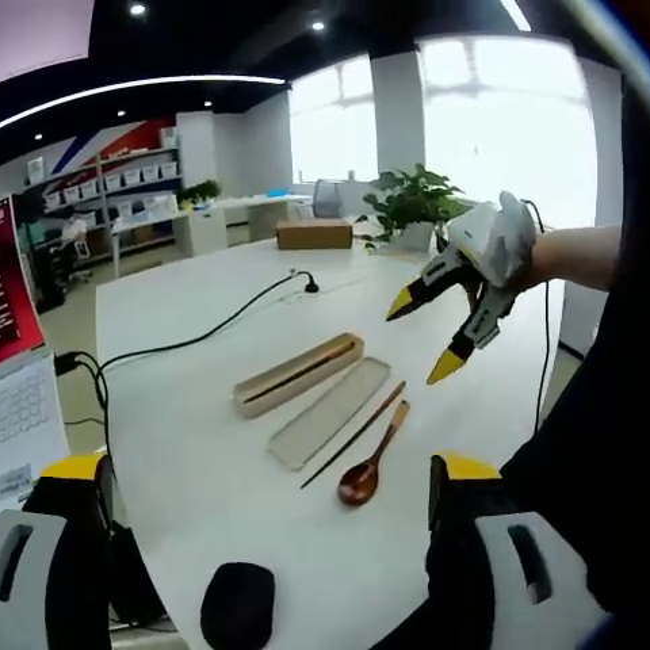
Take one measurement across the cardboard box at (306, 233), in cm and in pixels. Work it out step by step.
Real size ≈ 28.3 cm
Endpoints: (276, 234), (351, 232)
Size in pixels = √((351 - 276)² + (234 - 232)²) = 75 px
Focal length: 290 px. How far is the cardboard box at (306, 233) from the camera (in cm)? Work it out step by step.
Depth = focal length × real size / size in pixels = 290 × 28.3 / 75 = 109.4 cm
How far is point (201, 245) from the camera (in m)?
3.115
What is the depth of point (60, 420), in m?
0.224
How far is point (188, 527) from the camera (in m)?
0.240
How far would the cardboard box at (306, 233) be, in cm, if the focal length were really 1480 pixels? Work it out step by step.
Depth = focal length × real size / size in pixels = 1480 × 28.3 / 75 = 558.5 cm
